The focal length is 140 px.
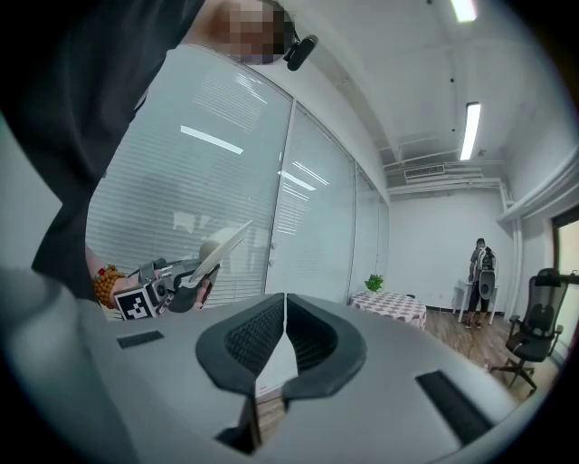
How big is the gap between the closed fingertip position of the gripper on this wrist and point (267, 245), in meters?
0.64

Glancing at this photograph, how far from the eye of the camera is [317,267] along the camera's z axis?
1021mm

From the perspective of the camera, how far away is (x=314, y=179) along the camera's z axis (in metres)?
1.02

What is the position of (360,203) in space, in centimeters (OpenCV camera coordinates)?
(92.2, -32.9, 159.9)

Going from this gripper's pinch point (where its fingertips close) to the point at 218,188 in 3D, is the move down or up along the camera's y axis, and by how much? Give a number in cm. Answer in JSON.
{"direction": "up", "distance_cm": 24.6}

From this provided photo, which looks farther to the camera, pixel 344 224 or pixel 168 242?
pixel 344 224

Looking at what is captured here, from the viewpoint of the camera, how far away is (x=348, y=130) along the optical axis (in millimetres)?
1512

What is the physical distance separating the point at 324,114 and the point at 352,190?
880 millimetres

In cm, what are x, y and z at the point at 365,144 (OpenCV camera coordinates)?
(131.8, -144.7, 193.2)

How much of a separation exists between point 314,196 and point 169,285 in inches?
38.83

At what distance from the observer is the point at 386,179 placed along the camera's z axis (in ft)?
9.64

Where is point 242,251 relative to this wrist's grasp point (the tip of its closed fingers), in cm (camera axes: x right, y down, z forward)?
(-22.0, 5.6, 54.8)

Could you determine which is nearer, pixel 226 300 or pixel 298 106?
pixel 226 300

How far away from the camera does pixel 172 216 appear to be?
46.3 centimetres

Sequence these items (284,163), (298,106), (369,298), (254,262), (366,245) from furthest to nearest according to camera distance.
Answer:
(366,245)
(369,298)
(298,106)
(284,163)
(254,262)

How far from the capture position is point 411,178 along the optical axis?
228.9 cm

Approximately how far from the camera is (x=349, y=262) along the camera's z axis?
1370mm

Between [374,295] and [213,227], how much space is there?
1.69 m

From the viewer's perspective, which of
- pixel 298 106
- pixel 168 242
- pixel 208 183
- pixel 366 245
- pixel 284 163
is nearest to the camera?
pixel 168 242

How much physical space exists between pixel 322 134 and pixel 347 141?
1.711 ft

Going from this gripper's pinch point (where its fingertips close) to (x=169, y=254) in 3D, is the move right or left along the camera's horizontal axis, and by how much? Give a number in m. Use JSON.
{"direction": "left", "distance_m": 0.476}

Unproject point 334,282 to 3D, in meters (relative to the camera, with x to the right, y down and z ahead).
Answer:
(0.427, 0.485, 1.175)

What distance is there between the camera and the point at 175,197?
468 mm

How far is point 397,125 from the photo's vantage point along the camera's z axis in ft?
5.58

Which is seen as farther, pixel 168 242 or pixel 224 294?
pixel 224 294

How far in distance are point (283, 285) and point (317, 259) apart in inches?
13.62

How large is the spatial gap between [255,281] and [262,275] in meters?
0.05
